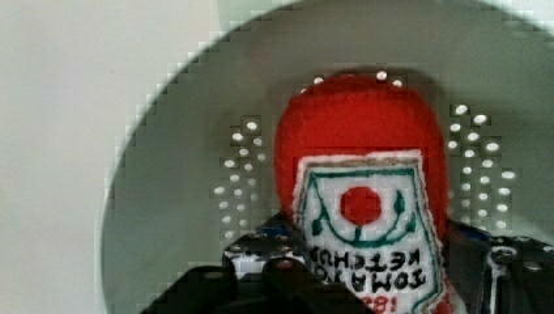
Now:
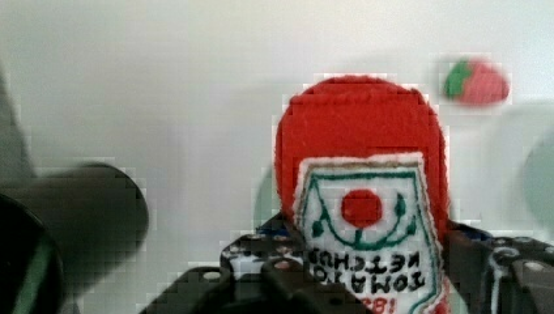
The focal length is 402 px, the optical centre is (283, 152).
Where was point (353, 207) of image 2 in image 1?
moved
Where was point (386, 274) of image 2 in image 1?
moved
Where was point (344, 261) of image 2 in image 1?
moved
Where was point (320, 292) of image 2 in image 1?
on the gripper
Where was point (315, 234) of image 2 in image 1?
moved
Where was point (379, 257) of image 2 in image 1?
moved
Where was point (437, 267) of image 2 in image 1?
moved
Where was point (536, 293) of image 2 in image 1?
on the gripper
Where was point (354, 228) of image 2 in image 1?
moved
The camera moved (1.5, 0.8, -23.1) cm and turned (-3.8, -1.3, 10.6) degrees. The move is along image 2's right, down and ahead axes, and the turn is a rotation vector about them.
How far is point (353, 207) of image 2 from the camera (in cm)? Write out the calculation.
In image 1: it moved, so can't triangulate
Depth ≈ 13.8 cm
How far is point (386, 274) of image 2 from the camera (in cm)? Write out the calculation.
In image 1: it moved, so can't triangulate
Depth ≈ 13.7 cm
